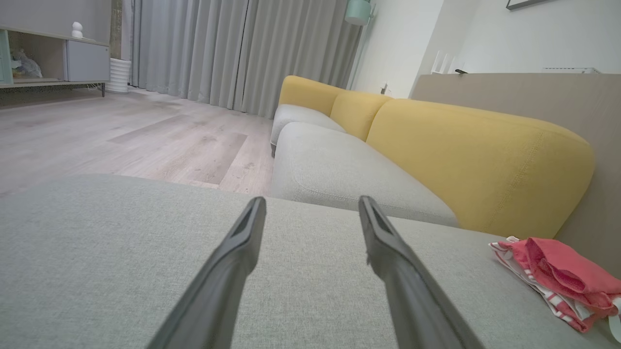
Query: If you stretched a string from pixel (x=252, y=132) straight to pixel (x=380, y=57), how long would it be? Reply in plain English.
Result: The distance separating pixel (x=252, y=132) and pixel (x=380, y=57) is roughly 158.7cm.
Query: quick q: pixel (x=454, y=45) farther from cam than pixel (x=252, y=132)?
Result: Nope
Query: Find out if pixel (x=425, y=212) is farther than 150cm from the camera
Result: Nope
Query: How distant is pixel (x=454, y=45) from pixel (x=567, y=249)? Reply in plain English.
Result: The direct distance between pixel (x=567, y=249) and pixel (x=454, y=45) works out to 189.9cm.
Query: From the camera's point of view, how much farther is pixel (x=380, y=57) than pixel (x=417, y=236)? Reply in plain English.
Result: The depth gap between pixel (x=417, y=236) and the farther pixel (x=380, y=57) is 210.2cm.
